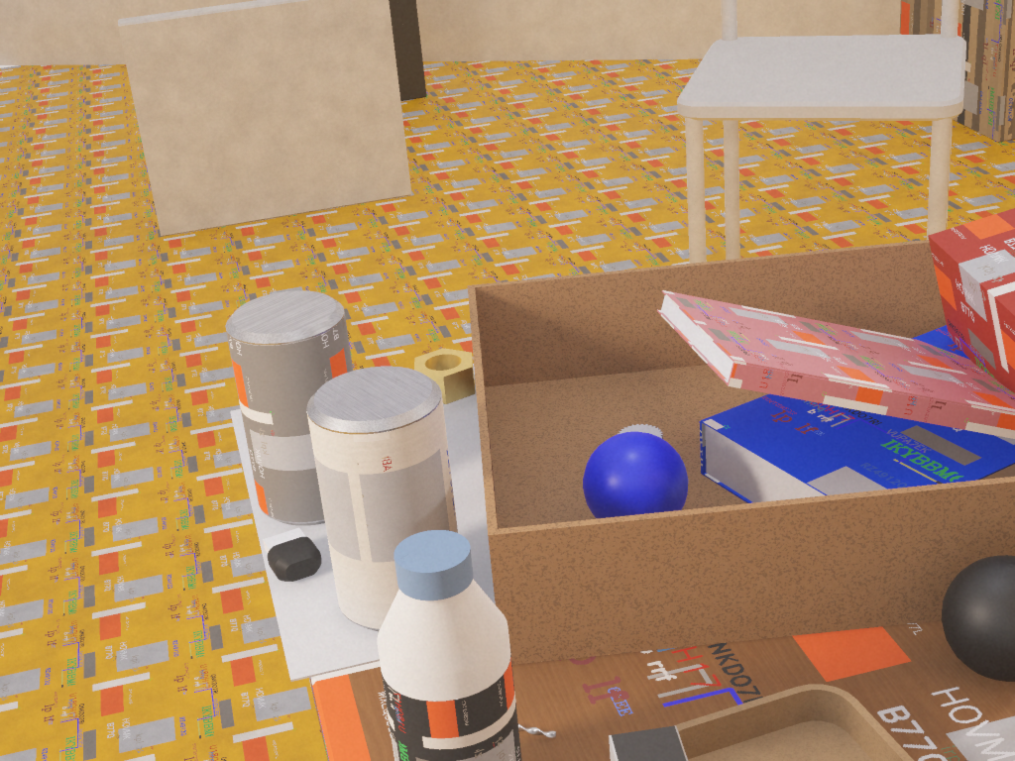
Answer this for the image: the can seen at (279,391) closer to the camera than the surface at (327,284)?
Yes.
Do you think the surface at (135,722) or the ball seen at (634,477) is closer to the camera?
The ball seen at (634,477).
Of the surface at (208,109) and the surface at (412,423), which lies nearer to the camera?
The surface at (412,423).
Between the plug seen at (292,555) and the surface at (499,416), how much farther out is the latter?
149 mm.
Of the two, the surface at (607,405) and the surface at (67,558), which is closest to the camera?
The surface at (607,405).
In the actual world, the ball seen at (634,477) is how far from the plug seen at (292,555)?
188 mm.
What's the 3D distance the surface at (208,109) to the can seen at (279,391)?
2545 mm.
